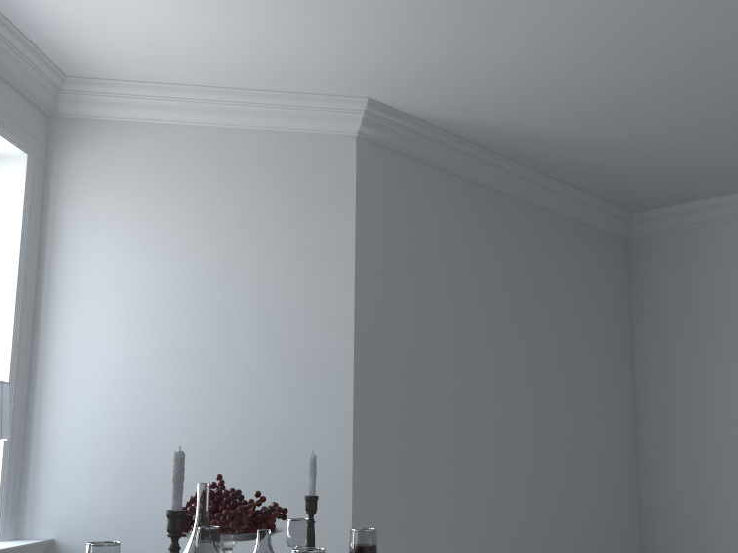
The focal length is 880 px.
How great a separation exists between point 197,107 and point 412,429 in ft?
7.48

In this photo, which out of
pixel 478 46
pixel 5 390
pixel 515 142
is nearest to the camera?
pixel 5 390

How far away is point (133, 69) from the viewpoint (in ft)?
15.9

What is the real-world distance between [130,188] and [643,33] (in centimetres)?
287

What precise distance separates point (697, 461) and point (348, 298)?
11.8 feet

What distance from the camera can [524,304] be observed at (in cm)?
634

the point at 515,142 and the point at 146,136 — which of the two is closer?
the point at 146,136

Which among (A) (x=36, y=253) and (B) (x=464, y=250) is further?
(B) (x=464, y=250)

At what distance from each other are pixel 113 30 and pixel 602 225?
4.40 meters

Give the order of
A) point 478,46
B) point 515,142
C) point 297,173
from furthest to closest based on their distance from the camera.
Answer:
point 515,142
point 297,173
point 478,46

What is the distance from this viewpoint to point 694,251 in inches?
285

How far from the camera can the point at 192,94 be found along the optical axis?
5.03m

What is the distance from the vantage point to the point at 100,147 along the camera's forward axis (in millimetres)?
5018

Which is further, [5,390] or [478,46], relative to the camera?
[478,46]

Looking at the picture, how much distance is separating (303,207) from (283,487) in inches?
62.9

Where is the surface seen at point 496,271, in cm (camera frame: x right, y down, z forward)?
(89, -4, 614)

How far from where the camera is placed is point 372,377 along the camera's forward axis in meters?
5.08

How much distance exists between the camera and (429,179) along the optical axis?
18.8 ft

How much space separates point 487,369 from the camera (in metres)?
5.91

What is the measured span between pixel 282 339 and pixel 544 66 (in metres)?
2.08

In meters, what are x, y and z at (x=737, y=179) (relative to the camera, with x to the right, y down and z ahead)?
(2.77, -0.73, 6.58)

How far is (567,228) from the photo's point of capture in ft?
22.8

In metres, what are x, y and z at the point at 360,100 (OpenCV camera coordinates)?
(-0.05, -1.03, 5.16)
